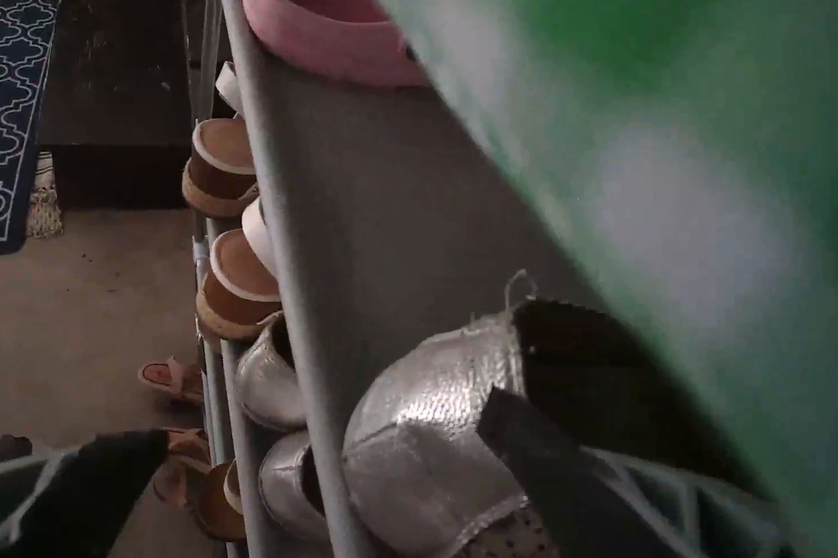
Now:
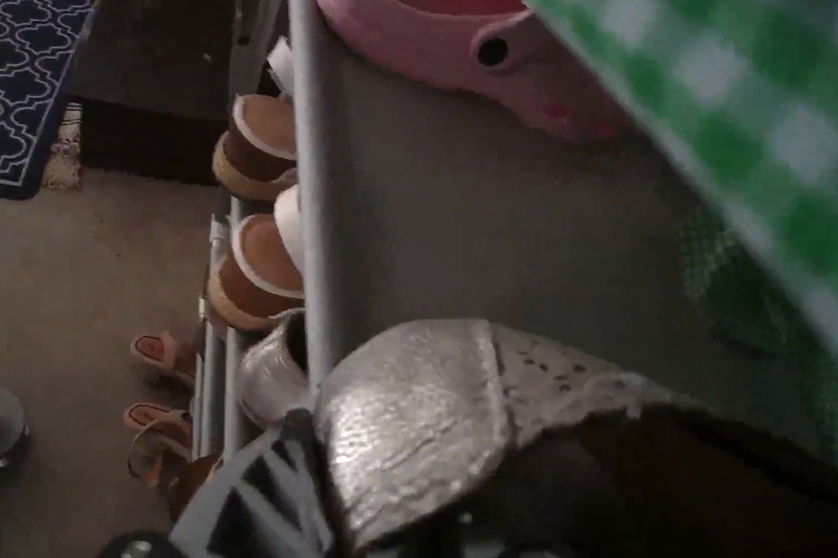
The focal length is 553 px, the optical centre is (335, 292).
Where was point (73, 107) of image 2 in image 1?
[44, 156]
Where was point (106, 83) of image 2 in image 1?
[71, 127]
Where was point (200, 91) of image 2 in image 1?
[163, 119]
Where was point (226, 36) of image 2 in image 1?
[180, 63]
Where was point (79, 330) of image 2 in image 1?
[87, 369]
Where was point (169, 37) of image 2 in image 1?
[126, 73]
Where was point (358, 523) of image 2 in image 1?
moved
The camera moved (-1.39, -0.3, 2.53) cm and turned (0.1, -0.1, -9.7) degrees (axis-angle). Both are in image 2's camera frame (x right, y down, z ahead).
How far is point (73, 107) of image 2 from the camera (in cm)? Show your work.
Same point in image 1: (44, 156)
Lens distortion: too large to triangulate
Depth by eye ~ 109.2 cm
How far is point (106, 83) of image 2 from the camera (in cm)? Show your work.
Same point in image 1: (71, 127)
Lens distortion: too large to triangulate
Depth by eye ~ 93.7 cm
